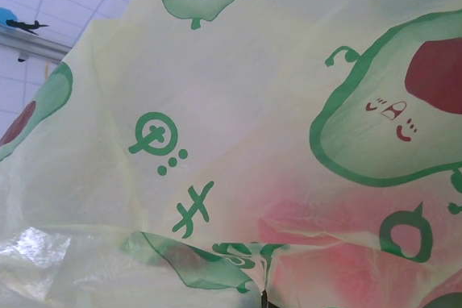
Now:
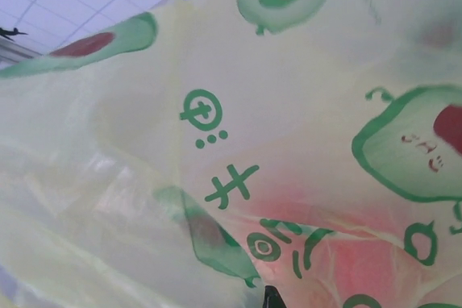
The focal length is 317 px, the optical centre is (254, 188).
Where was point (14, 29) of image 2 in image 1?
[35, 22]
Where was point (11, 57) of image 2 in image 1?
[37, 52]
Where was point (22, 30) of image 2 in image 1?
[42, 22]
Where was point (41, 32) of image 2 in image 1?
[60, 22]
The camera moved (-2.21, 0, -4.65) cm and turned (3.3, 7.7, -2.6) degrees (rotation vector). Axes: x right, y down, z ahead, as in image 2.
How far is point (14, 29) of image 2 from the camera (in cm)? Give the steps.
In image 1: (35, 22)
Lens distortion: small
With the camera's turn undone = (35, 22) rotated by (-3.3, -7.7, 2.6) degrees = (-18, 17)
Disparity in x = -18 − 14 = -32 px
Pixels from centre = -18 − 254 = -272 px
Depth = (focal length × move right − pixels from centre × move ahead) ÷ disparity = (317 × (-2.21) − (-272) × (-4.65)) ÷ (-32) = (-700.57 − 1264.8) ÷ (-32) = -1965.37 ÷ (-32) = 61.4 cm
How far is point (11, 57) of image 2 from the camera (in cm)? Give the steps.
In image 1: (37, 52)
Lens distortion: small
With the camera's turn undone = (37, 52) rotated by (-3.3, -7.7, 2.6) degrees = (-19, 48)
Disparity in x = -19 − 11 = -30 px
Pixels from centre = -19 − 254 = -273 px
Depth = (focal length × move right − pixels from centre × move ahead) ÷ disparity = (317 × (-2.21) − (-273) × (-4.65)) ÷ (-30) = (-700.57 − 1269.45) ÷ (-30) = -1970.02 ÷ (-30) = 65.7 cm
